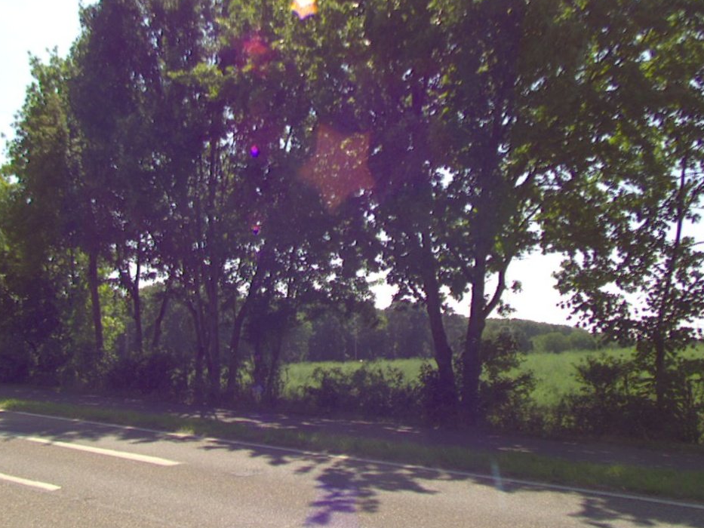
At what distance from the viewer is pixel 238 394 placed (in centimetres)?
1695

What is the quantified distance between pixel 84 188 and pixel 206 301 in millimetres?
4369

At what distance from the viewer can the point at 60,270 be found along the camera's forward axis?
2149cm

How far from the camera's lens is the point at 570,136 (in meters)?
15.2

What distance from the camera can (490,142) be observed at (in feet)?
41.4

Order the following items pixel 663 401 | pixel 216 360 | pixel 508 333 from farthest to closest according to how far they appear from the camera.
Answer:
1. pixel 216 360
2. pixel 508 333
3. pixel 663 401

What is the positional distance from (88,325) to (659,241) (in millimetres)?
15346

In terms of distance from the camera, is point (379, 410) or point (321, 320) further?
point (321, 320)

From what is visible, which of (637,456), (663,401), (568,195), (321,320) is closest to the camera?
(637,456)

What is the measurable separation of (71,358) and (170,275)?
6.24 metres

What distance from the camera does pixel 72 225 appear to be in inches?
711

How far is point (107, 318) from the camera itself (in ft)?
72.1

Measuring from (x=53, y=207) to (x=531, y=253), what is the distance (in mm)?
11320

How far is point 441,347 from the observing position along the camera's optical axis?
1506 centimetres

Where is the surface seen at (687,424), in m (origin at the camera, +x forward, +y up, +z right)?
(12.34, -2.43, 5.12)

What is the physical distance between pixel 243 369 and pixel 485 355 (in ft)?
19.0

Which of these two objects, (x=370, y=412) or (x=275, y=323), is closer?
(x=370, y=412)

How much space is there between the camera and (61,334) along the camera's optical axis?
2567cm

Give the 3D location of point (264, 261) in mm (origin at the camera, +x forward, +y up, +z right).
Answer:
(18333, 56, -2168)

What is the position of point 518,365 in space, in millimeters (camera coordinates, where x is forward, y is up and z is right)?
(15165, -1945, 3189)

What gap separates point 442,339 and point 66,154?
10410 millimetres

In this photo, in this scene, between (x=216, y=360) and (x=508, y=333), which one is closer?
(x=508, y=333)

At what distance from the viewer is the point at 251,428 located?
1260 centimetres
